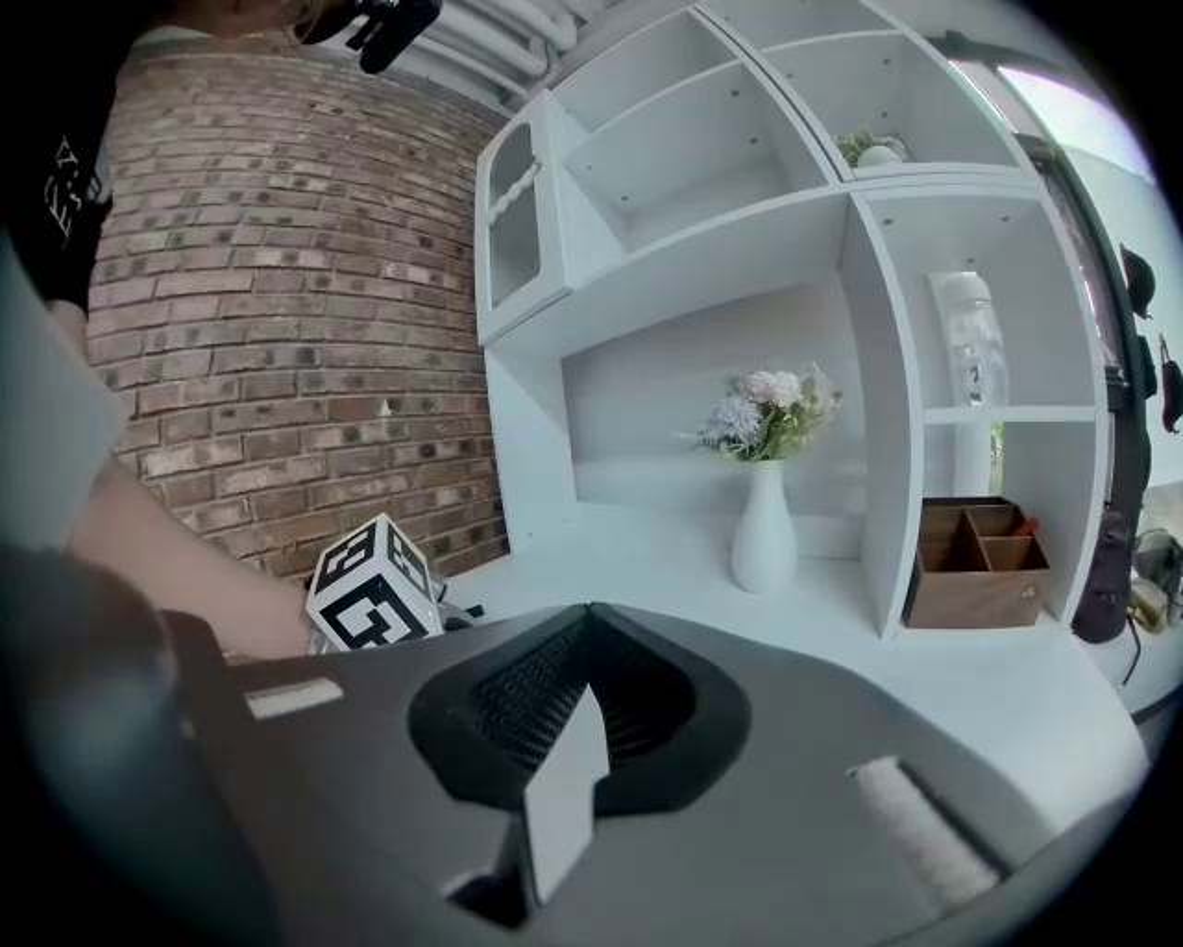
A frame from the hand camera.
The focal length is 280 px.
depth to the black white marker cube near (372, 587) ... 13.1 cm.
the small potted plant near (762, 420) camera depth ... 31.9 cm.
